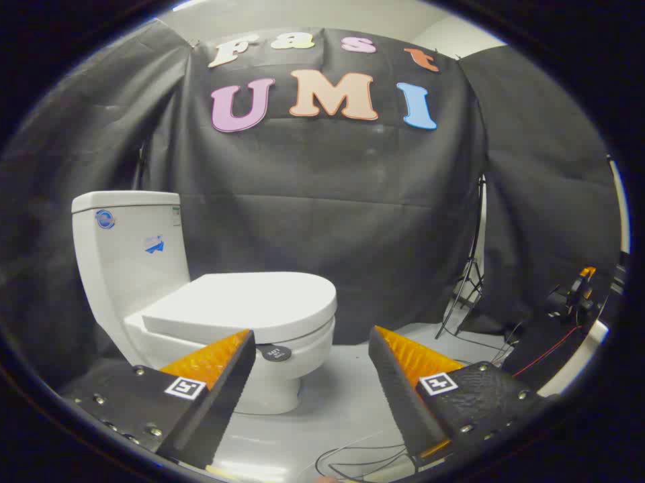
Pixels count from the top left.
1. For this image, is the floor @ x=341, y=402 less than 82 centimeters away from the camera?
yes
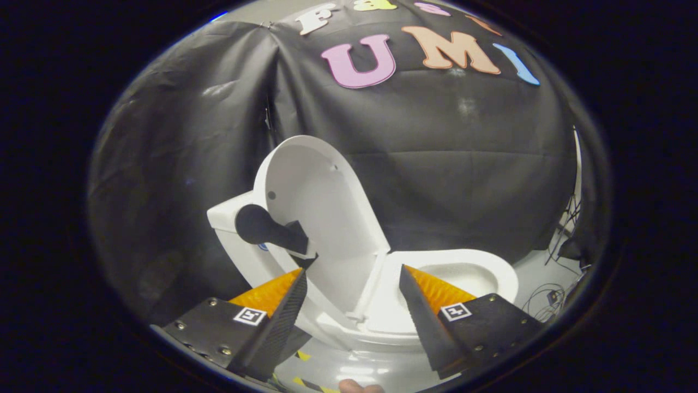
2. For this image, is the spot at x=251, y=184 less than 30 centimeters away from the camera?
no
